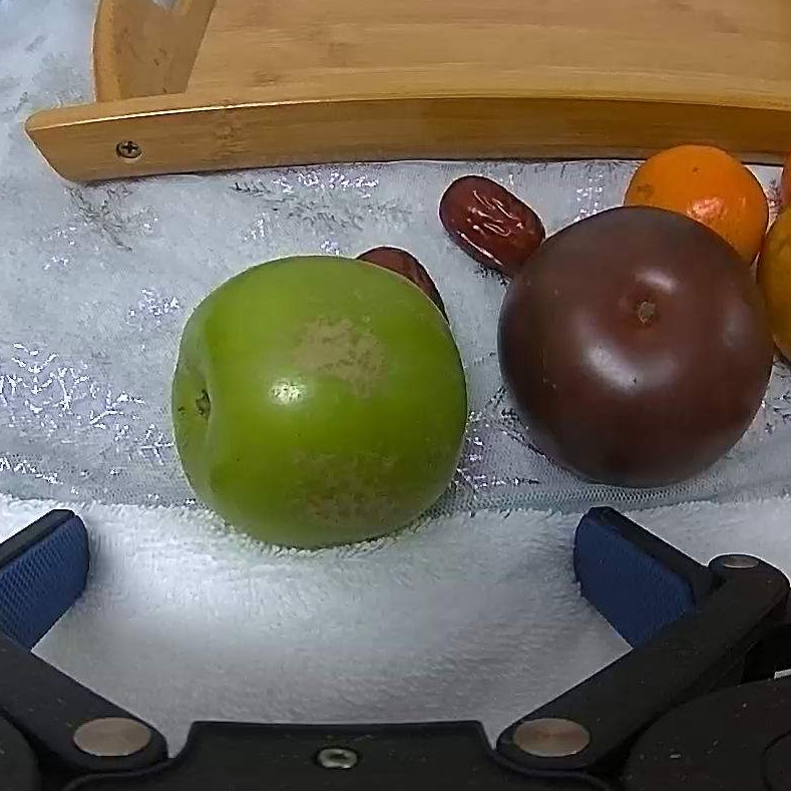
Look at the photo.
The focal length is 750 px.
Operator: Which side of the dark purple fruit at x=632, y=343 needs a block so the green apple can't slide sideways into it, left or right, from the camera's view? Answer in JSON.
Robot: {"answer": "left"}
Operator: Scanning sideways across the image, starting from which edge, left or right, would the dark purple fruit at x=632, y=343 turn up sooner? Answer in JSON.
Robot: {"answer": "right"}
